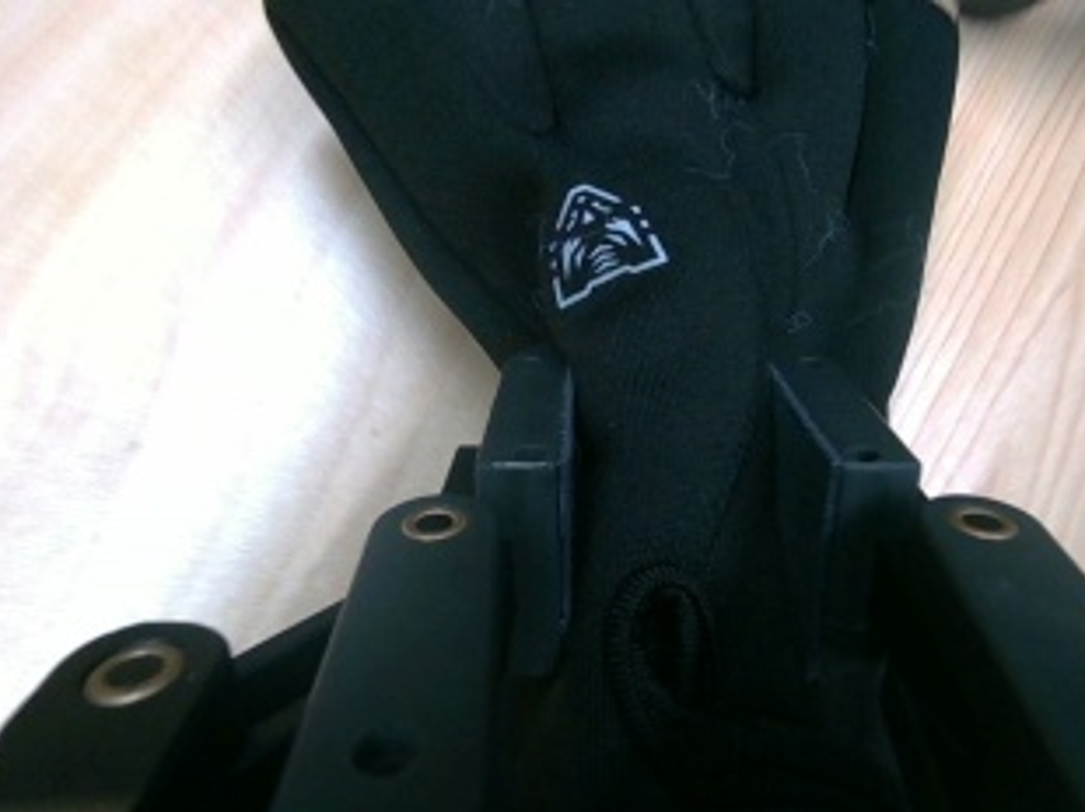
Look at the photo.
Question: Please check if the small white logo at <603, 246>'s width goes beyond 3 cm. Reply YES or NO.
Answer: NO

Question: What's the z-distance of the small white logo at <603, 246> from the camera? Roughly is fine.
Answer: 4 in

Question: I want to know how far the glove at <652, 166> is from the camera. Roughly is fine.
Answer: 4 in

